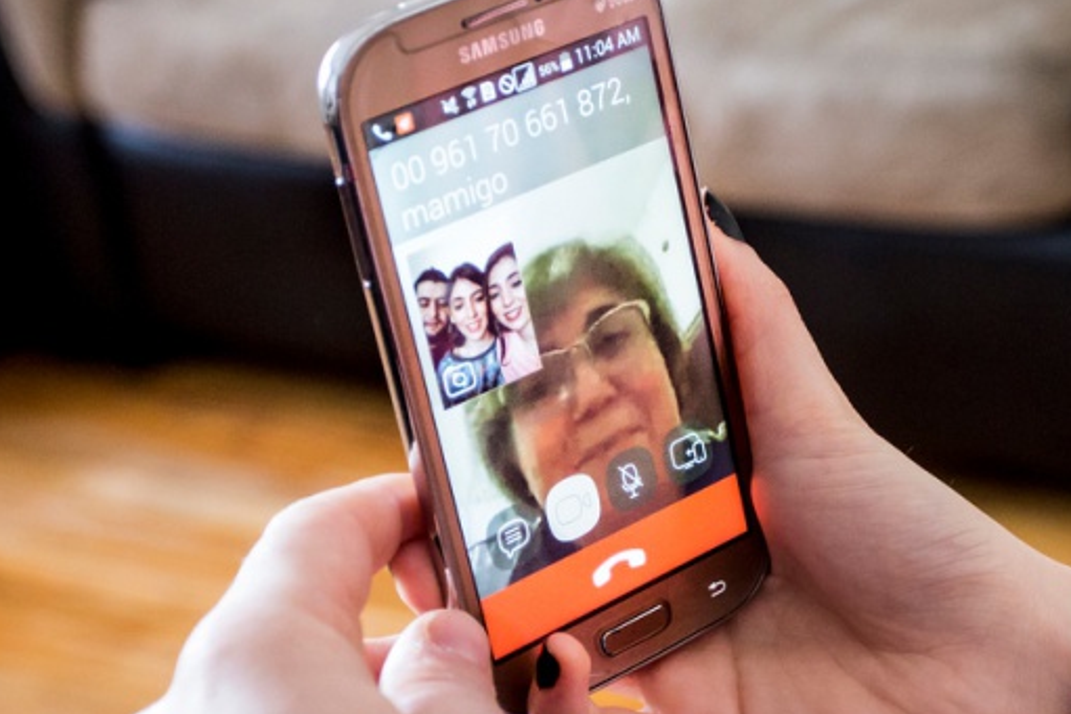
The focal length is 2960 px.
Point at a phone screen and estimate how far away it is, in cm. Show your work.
Pixel: (562, 327)
Edges: (518, 63), (600, 604)
Apparent size = sqrt((600 - 518)**2 + (604 - 63)**2) = 547 px
True size ~ 10.9 cm
Depth = focal length * true size / apparent size = 2960 * 10.9 / 547 = 59.0 cm
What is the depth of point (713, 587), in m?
0.627
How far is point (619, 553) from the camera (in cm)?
61.9
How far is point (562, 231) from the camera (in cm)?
58.2
